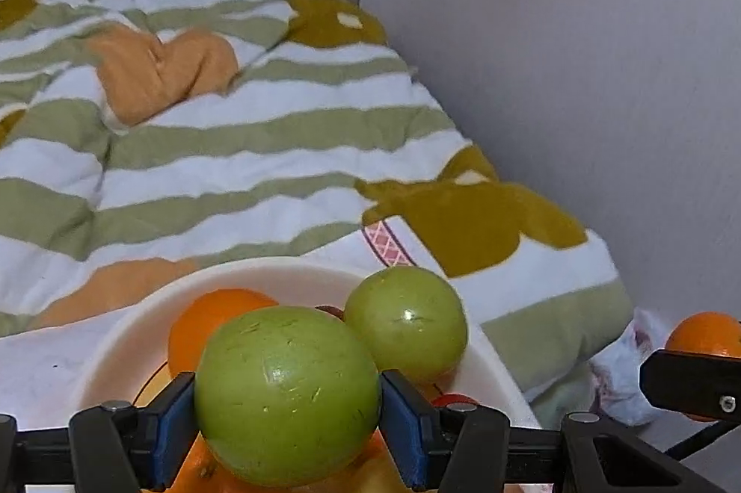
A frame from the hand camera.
**If a point cloud filter discards everything beyond a cutoff distance, which of the green apple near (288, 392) or the orange near (180, 349) could survive while the other is cut?**
the green apple

**If a depth cutoff kept only the closer of the green apple and the orange near (180, 349), would the green apple be kept?**
yes

